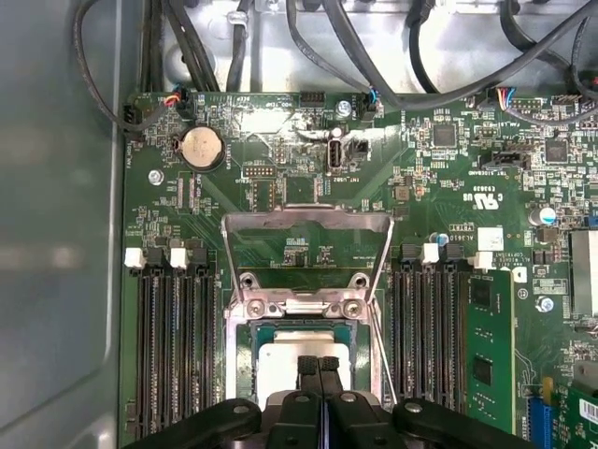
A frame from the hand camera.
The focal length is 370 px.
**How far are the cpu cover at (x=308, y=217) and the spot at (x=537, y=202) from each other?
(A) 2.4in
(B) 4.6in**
B

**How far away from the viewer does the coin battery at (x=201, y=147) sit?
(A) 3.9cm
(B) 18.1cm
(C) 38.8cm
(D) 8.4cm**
B

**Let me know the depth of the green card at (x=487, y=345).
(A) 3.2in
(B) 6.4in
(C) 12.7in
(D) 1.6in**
B

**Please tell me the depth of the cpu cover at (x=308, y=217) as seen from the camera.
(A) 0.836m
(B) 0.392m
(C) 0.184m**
C

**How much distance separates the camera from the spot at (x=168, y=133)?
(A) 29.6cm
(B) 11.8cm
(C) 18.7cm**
C

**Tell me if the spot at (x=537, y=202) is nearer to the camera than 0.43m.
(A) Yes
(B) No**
A

